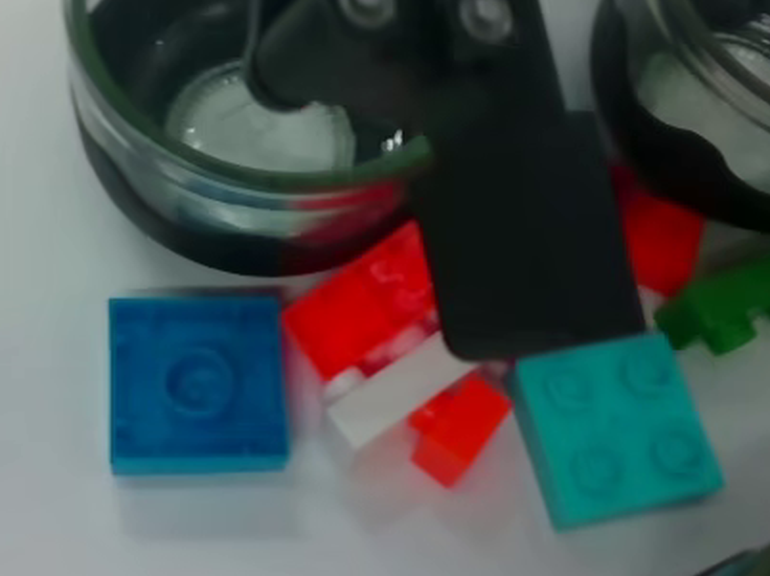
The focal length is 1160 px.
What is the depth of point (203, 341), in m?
0.21
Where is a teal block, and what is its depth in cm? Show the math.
Position in the image: (611, 427)
Edge pixels: (527, 449), (697, 409)
Size in pixels = sqrt((697 - 527)^2 + (449 - 409)^2) = 175 px
Physical size ≈ 3.2 cm
Depth = focal length * physical size / size in pixels = 1160 * 3.2 / 175 = 21.2 cm
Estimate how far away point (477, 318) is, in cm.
13.2
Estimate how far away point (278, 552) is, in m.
0.21
